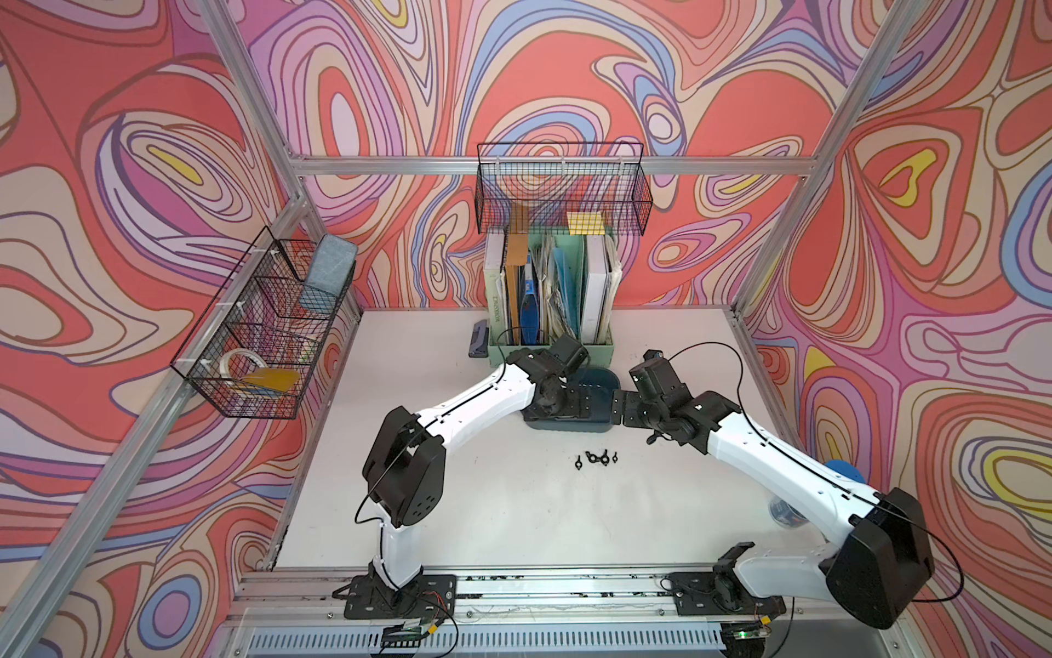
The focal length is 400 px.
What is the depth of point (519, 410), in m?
0.608
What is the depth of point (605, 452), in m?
0.925
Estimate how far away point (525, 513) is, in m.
0.858
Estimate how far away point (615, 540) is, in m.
0.825
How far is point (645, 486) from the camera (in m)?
0.883
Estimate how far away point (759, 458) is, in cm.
50.1
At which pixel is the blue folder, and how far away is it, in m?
(530, 308), 0.978 m
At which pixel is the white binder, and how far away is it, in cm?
(595, 271), 93.8 cm
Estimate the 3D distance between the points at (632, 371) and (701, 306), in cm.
73.4
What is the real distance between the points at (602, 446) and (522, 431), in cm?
19.2
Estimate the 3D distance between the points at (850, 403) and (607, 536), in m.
0.576
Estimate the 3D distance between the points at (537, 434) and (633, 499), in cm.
25.7
